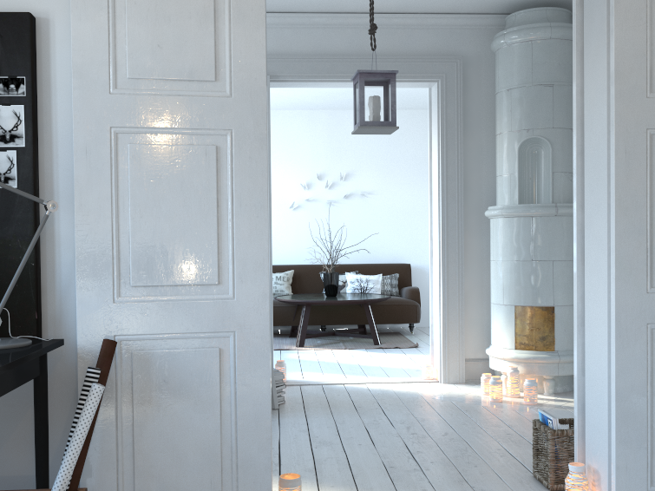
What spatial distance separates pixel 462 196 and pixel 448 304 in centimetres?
83

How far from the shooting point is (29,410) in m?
2.78

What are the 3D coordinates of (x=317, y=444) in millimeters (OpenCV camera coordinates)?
(-52, 1077, 4135)

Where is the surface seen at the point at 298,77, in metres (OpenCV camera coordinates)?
(-0.22, -1.26, 5.83)

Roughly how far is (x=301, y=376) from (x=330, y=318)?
8.66 ft

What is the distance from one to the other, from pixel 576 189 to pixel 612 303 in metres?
0.56

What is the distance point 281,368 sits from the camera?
594 centimetres

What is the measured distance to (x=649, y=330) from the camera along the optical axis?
2.85 m

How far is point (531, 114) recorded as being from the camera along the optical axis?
17.9 ft

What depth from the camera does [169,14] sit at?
2.69 metres

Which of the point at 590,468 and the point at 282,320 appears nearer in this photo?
the point at 590,468

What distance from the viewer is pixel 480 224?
235 inches

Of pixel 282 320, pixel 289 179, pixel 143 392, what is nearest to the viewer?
pixel 143 392

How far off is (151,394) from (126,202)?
2.21ft

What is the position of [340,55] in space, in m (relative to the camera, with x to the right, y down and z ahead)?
(0.10, -1.43, 5.84)

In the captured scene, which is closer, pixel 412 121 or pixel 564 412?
pixel 564 412

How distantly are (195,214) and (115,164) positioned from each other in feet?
1.05

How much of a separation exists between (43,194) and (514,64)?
3781mm

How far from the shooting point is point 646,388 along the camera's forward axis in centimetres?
285

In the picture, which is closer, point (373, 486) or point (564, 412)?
point (373, 486)

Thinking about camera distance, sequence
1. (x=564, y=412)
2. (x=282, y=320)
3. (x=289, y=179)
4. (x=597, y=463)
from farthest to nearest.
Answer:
(x=289, y=179) > (x=282, y=320) > (x=564, y=412) > (x=597, y=463)

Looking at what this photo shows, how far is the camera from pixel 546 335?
17.6 feet

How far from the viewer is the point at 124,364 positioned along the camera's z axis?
2658 millimetres
